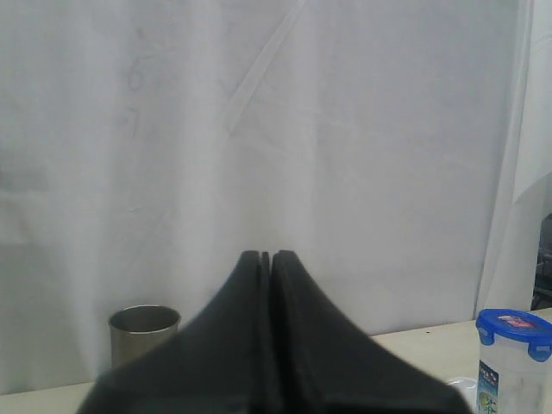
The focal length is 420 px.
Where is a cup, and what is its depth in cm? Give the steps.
Position in the image: (136, 323)
Opposite edges: (111, 343), (174, 309)
Apparent size = sqrt((174 - 111)^2 + (343 - 309)^2) = 72 px
Actual size: about 9.0 cm
Depth = focal length * actual size / apparent size = 420 * 9.0 / 72 = 52.5 cm
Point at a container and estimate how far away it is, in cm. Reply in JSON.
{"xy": [514, 336], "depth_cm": 49.1}
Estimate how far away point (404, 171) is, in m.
0.846
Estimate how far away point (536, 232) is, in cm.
98.0
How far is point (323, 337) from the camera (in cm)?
7.4
